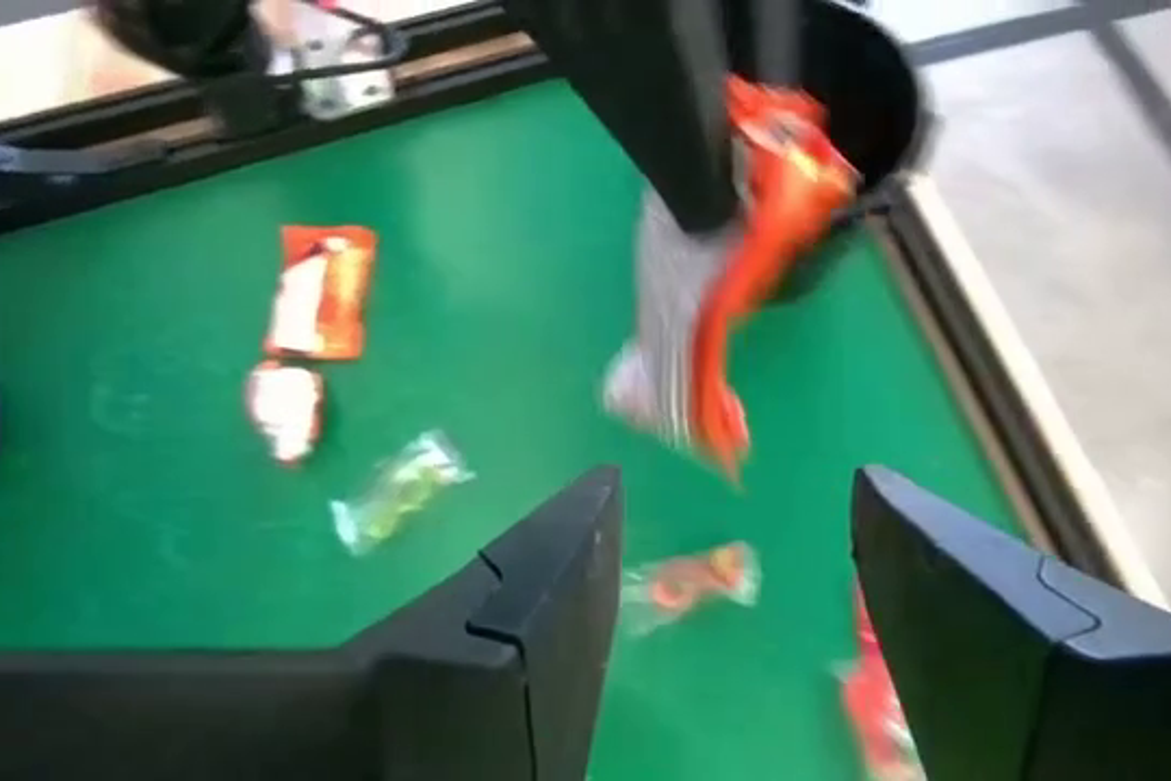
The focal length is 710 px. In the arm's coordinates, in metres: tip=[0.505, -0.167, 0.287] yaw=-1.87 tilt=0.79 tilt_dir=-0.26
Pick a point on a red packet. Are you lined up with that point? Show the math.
Red packet: at (328, 263)
Going straight down, the gripper lands at: (725, 648)
Gap right in the picture ≈ -0.238 m
Gap up in the picture ≈ 0.216 m
Picture right, in the arm's axes = (cos(yaw), sin(yaw)) = (cos(-1.87), sin(-1.87)) = (-0.295, -0.956)
Picture up, in the arm's axes = (-sin(yaw), cos(yaw)) = (0.956, -0.295)
Move = gap right × picture right + gap up × picture up = -0.238 × (-0.295, -0.956) + 0.216 × (0.956, -0.295) = (0.277, 0.164) m
New position = tip + move = (0.505, -0.167) + (0.277, 0.164) = (0.782, -0.003) m
Length of the move = √(0.277² + 0.164²) = 0.322 m
Lined up (within 0.02 m)? 0.322 ≥ 0.02, so no
